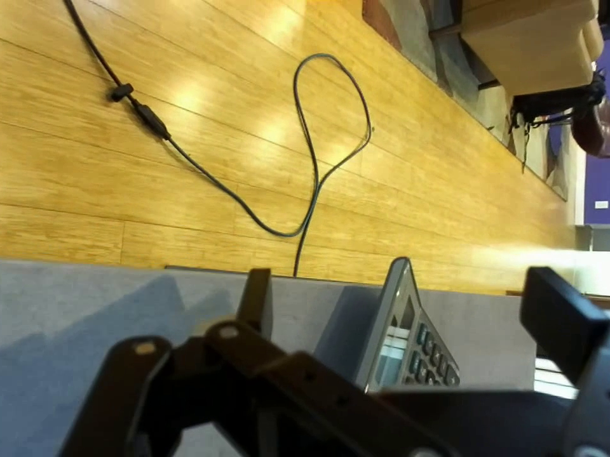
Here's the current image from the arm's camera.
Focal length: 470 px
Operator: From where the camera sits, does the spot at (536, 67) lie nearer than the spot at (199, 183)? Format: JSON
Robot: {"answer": false}
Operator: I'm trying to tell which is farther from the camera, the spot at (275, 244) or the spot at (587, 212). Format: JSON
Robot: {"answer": "spot at (587, 212)"}
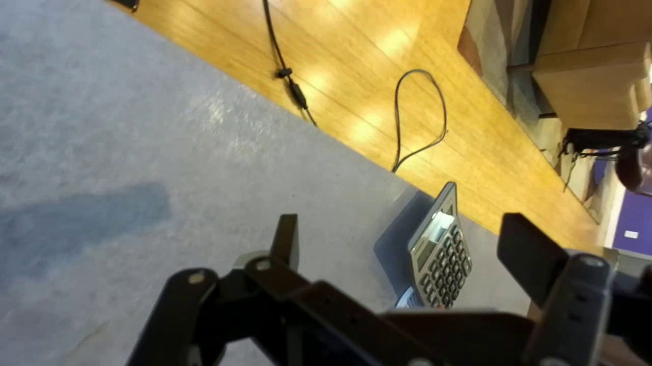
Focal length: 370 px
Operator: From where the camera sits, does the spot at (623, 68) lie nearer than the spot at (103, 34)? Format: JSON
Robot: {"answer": false}
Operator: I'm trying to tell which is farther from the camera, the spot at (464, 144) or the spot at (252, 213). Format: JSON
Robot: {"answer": "spot at (464, 144)"}
